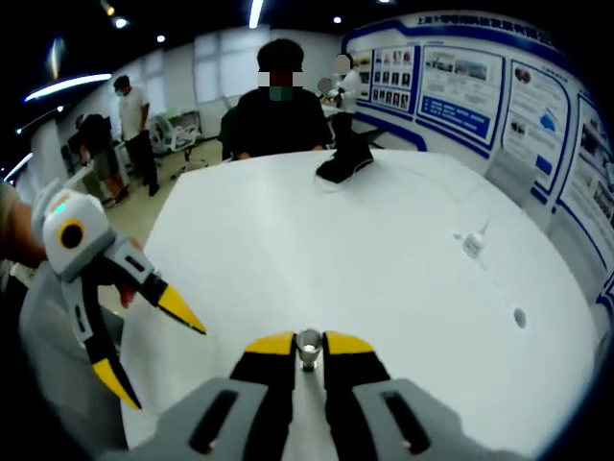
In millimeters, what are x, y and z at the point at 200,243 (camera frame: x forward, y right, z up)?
(301, -184, -9)

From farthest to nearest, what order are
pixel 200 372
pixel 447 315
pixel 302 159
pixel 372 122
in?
1. pixel 372 122
2. pixel 302 159
3. pixel 447 315
4. pixel 200 372

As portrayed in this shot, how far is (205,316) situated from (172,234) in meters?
0.20

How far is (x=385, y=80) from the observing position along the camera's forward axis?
2.28m

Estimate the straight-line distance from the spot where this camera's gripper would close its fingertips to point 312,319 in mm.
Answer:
95

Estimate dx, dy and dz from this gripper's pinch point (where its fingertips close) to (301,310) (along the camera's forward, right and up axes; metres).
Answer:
(0.098, -0.014, -0.023)

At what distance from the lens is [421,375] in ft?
0.51

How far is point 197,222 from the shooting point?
34.4 cm

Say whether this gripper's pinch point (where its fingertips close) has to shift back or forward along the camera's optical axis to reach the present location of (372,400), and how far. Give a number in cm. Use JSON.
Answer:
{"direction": "back", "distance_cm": 8.1}

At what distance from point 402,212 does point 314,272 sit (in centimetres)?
23.2

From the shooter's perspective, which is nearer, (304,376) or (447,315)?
(304,376)

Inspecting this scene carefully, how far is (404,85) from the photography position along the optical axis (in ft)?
6.53

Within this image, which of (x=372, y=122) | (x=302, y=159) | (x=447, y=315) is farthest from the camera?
(x=372, y=122)

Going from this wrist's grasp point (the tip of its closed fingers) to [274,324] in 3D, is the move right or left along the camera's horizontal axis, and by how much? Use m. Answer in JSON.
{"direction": "left", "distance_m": 0.044}

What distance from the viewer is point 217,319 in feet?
0.68

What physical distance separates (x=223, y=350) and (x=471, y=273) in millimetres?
380

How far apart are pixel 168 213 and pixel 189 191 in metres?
0.09

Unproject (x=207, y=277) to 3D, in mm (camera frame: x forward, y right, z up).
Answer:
(253, -143, -55)

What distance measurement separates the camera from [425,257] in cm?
28.5

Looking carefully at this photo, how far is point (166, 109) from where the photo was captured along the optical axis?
281.9cm

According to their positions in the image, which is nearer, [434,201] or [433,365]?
[433,365]

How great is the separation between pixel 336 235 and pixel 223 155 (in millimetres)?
1154

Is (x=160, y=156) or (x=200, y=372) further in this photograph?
(x=160, y=156)

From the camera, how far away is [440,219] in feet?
1.20

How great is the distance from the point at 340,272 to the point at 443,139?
244.2 cm

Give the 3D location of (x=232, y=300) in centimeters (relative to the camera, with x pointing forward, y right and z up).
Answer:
(22.9, -9.6, -7.7)

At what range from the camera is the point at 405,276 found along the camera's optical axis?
0.854 ft
